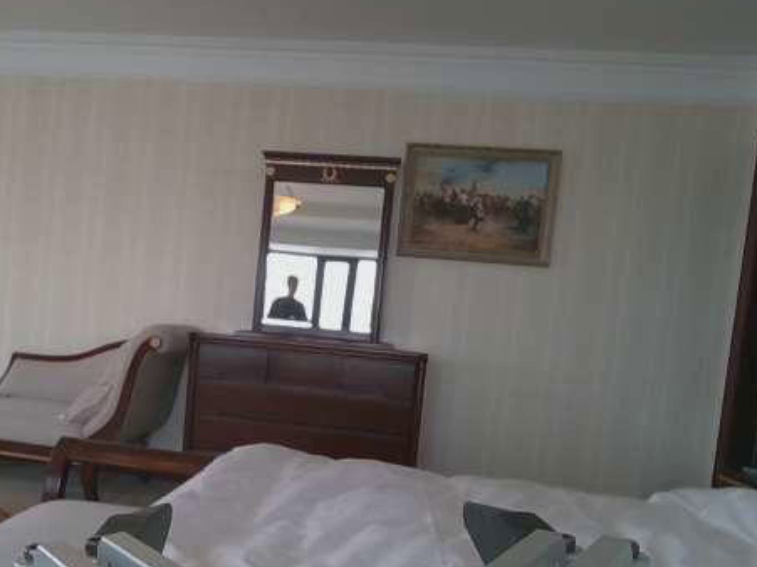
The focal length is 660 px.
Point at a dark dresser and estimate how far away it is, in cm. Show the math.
Position in the image: (326, 398)
Opposite edges: (188, 389), (419, 406)
Size in pixels = √((419 - 188)² + (406 - 389)²) = 232 px
Physical size ≈ 111.5 cm
Depth = focal length · physical size / size in pixels = 660 · 111.5 / 232 = 317.2 cm
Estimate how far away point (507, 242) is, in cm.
346.5
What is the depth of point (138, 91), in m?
3.69
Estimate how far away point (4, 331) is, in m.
3.86
